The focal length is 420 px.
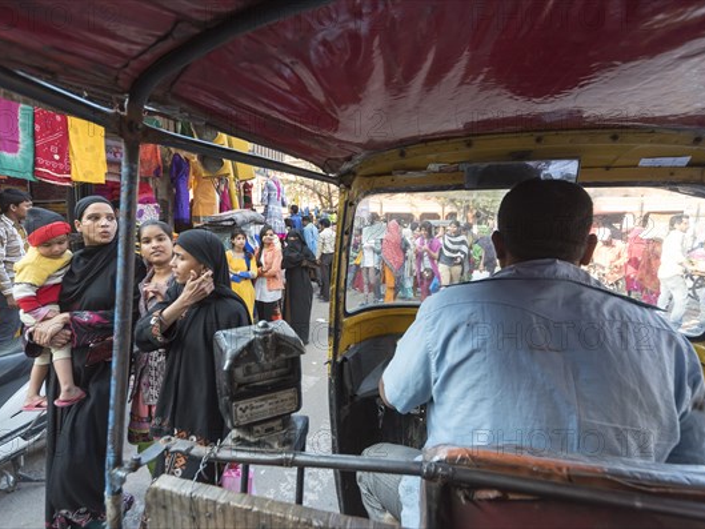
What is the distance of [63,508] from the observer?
7.77 ft

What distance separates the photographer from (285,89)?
1.47 m

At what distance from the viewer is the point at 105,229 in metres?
2.43

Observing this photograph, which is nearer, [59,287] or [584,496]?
[584,496]

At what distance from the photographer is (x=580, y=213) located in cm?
154

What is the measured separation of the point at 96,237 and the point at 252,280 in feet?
12.6

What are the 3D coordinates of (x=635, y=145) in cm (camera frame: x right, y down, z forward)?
(137, -58, 209)

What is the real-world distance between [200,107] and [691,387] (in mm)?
1925

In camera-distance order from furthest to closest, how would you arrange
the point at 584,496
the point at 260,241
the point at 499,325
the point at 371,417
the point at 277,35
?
the point at 260,241 → the point at 371,417 → the point at 499,325 → the point at 277,35 → the point at 584,496

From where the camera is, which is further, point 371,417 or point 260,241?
point 260,241

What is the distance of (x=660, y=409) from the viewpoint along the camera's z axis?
1290mm

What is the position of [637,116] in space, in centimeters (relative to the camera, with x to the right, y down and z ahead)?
(122, -63, 185)

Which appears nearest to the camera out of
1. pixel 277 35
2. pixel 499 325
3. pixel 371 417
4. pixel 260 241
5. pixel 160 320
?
pixel 277 35

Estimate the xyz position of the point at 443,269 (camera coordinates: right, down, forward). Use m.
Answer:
(0.61, 0.04, 2.87)

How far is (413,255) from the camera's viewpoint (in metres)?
2.90

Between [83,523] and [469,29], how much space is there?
3.10m

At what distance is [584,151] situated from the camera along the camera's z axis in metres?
2.21

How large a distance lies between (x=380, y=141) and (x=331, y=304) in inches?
44.7

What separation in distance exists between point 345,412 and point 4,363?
265cm

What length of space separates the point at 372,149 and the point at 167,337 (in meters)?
1.57

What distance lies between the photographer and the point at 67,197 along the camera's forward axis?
5.87 meters

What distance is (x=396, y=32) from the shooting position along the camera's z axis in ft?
3.58

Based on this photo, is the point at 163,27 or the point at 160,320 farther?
the point at 160,320
